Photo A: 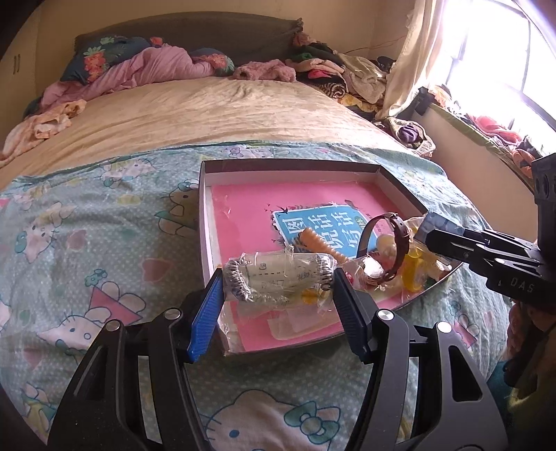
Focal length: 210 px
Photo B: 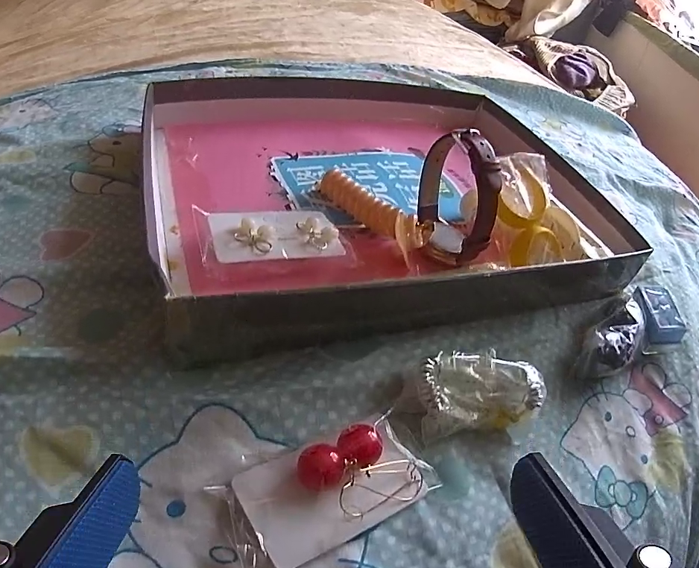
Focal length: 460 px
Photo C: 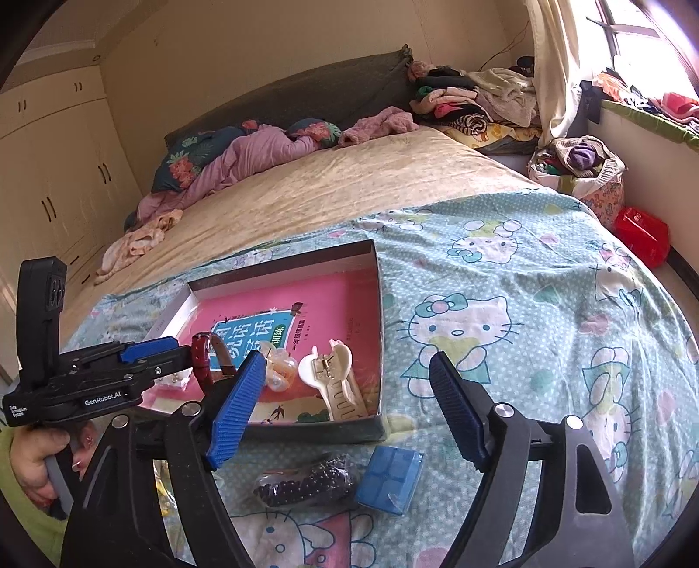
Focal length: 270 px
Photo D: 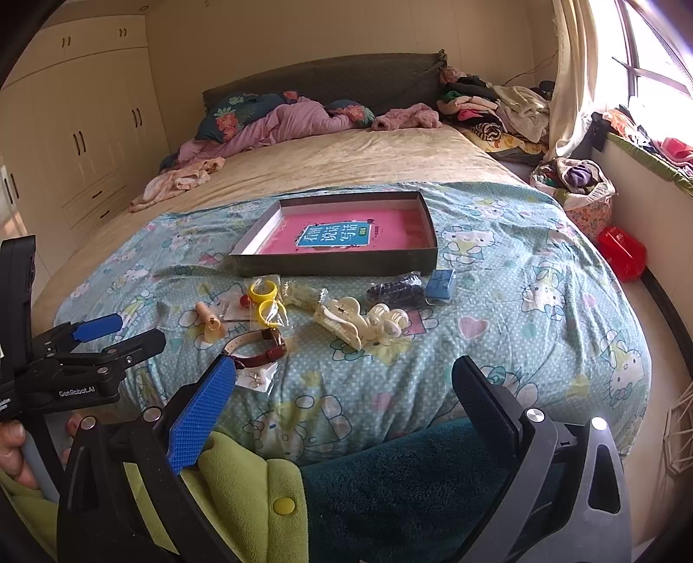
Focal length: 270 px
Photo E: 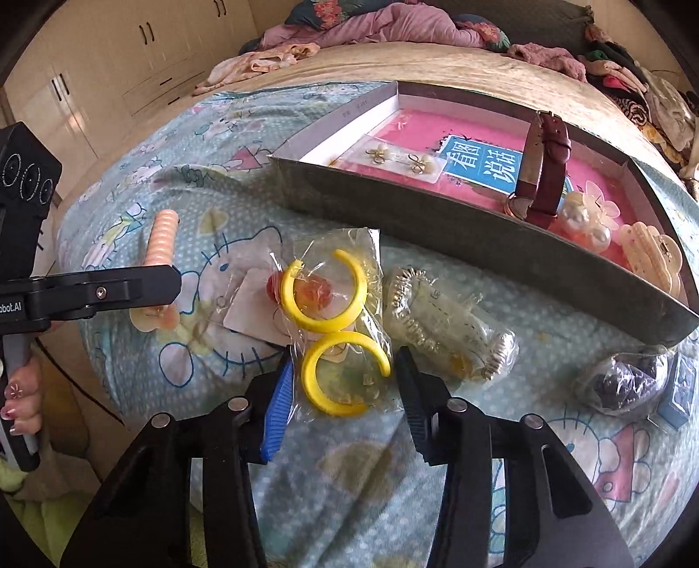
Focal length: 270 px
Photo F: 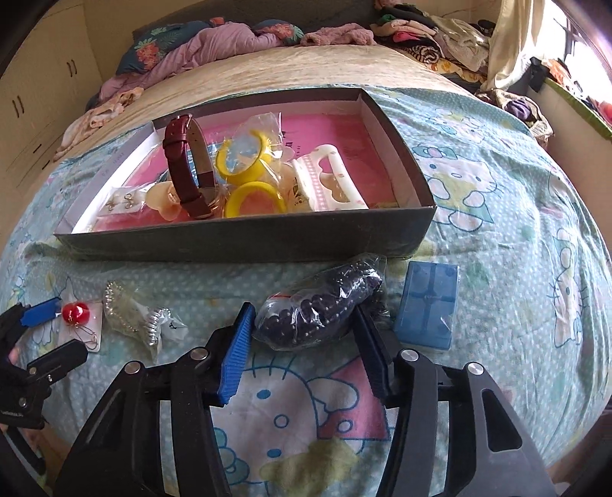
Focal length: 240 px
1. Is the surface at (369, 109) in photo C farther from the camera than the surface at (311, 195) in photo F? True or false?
True.
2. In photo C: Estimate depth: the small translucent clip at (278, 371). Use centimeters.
21.1
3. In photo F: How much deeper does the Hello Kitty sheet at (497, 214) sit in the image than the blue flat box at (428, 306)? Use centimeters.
4.6
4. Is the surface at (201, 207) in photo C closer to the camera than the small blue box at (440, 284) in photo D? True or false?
False.
